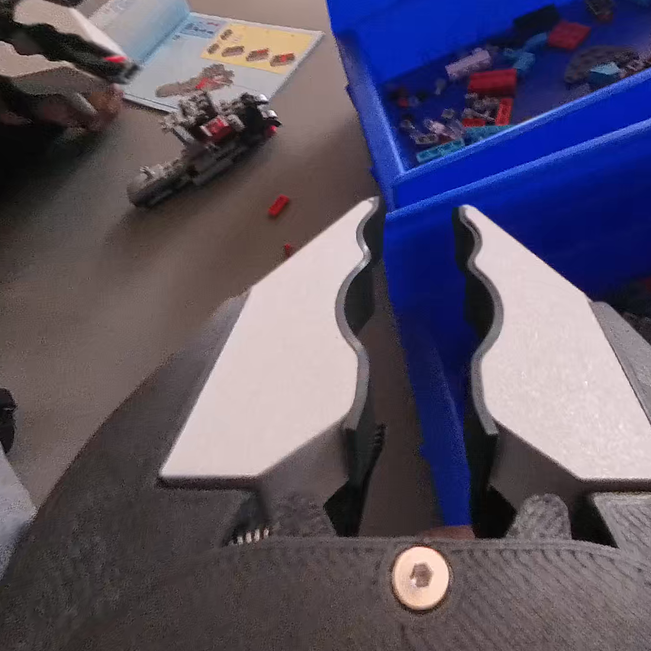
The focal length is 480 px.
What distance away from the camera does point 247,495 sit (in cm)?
6.9

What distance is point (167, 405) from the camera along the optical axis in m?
0.082

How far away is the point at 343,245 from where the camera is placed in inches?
4.35

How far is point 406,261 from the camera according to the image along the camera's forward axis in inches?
7.20

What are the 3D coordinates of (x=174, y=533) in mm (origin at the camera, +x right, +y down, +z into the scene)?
(-16, 24, 67)

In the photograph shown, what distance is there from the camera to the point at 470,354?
0.233 m

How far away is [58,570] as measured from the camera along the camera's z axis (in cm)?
6.6

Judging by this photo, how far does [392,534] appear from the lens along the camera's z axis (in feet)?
0.752

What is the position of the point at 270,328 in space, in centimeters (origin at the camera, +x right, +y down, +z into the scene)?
(-0.9, 0.0, 9.2)

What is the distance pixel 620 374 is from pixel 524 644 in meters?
0.045

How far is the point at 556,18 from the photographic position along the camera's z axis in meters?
0.287

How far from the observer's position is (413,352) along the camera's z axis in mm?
197

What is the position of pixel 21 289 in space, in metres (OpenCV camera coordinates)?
(-0.224, -0.035, 0.424)

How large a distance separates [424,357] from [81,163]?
41.1 centimetres

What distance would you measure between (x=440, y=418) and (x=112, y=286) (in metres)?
0.282
